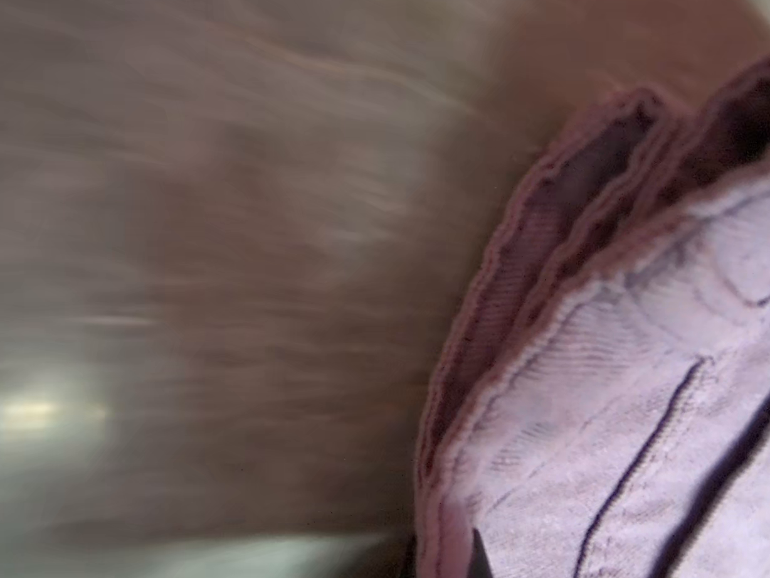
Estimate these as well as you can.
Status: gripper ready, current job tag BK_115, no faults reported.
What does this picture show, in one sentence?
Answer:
A pale pink piece of fabric with stitched seams and folded edges is seen close up on the right, against a blurry brownish surface with a bright glint at the lower left.
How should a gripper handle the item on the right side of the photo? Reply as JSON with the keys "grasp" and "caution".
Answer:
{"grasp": "pinch the folded fabric edge gently", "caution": "avoid snagging the seams or stitching"}
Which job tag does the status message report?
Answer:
BK_115
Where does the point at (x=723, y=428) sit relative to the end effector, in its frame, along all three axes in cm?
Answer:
I can touch the point at (x=723, y=428) with my fingertips by moving 7.5 centimeters to the right, 1.3 centimeters up and 2.4 centimeters forward.
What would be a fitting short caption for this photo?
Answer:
Pale pink stitched fabric up close
